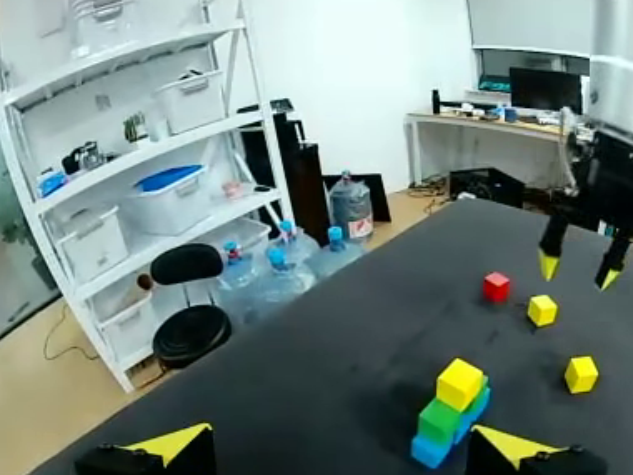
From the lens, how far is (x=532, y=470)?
0.057 metres

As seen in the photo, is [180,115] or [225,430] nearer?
[225,430]

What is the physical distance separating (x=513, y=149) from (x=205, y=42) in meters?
2.642

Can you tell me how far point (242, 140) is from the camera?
201.7 centimetres

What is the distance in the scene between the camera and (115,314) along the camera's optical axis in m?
1.382

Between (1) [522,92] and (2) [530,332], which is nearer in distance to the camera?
(2) [530,332]

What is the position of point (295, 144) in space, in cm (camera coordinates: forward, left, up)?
(203.5, 12.6, 55.7)

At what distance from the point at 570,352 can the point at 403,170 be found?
2.717 metres

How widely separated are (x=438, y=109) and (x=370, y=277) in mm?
2555

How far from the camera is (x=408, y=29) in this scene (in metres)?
2.477

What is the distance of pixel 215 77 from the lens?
134.7 centimetres

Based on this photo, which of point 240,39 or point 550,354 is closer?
point 550,354

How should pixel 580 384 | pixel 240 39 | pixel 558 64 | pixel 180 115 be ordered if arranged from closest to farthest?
pixel 580 384
pixel 180 115
pixel 240 39
pixel 558 64

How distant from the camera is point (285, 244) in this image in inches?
61.22

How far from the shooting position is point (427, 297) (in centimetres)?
51.8

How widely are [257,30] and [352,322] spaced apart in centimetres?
202.3

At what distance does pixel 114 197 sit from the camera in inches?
62.89

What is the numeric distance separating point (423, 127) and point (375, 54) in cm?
85.8

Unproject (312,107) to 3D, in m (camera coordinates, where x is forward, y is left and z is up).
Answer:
(2.267, 0.037, 0.885)

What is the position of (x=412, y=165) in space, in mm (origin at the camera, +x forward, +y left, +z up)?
(2966, -822, 648)

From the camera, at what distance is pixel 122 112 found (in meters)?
1.539

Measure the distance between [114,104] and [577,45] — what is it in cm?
332.0

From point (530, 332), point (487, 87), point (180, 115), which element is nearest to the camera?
point (530, 332)
